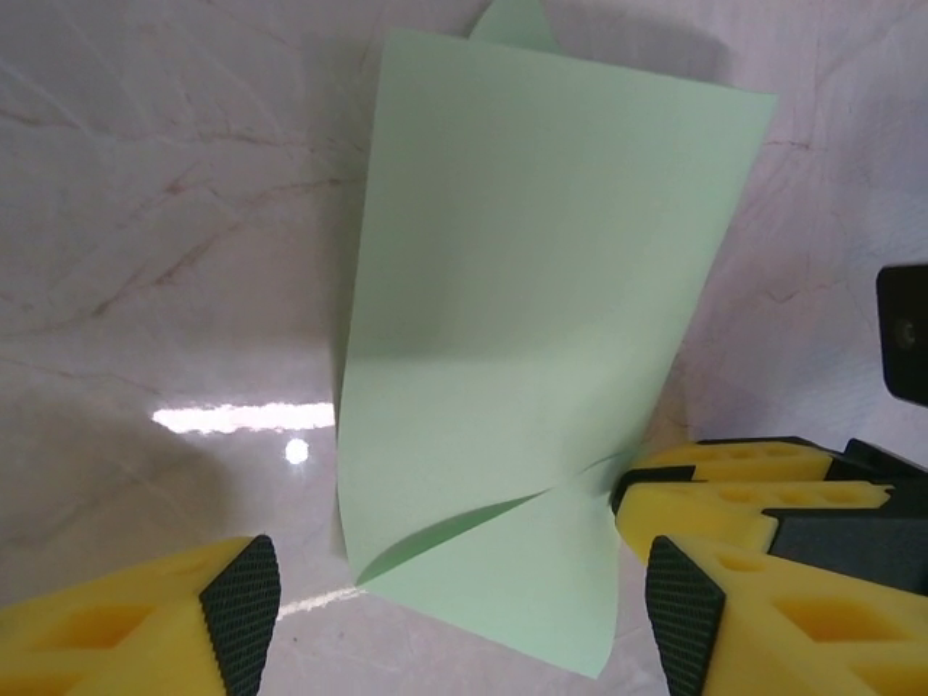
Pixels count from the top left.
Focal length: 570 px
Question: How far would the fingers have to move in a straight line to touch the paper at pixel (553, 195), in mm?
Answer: 72

